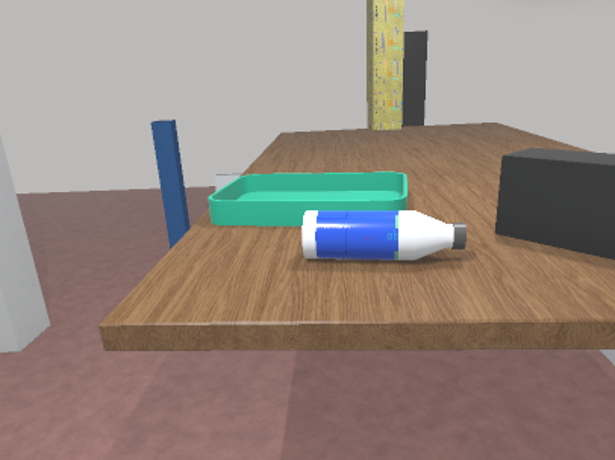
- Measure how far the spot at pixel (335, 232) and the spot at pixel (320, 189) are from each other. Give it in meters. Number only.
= 0.357
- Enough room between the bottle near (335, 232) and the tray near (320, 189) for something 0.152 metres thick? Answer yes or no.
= No
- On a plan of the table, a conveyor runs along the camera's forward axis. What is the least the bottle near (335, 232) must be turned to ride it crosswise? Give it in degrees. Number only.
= 9
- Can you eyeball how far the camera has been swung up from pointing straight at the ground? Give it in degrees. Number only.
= 73
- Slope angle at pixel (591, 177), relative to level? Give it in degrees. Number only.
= 90
